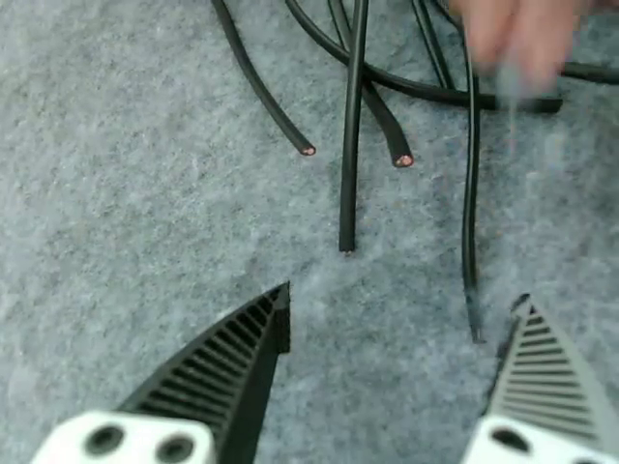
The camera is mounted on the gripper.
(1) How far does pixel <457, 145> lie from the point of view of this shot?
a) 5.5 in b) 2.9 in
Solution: a
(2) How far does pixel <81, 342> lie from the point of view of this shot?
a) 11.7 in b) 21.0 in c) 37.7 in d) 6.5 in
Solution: d
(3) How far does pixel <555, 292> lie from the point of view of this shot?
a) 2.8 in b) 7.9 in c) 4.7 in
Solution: c
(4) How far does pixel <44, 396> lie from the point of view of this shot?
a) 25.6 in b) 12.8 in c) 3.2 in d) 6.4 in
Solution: d
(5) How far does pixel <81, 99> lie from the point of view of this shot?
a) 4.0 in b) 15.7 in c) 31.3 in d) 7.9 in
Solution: d
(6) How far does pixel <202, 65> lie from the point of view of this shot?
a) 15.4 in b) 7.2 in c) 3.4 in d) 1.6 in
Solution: b
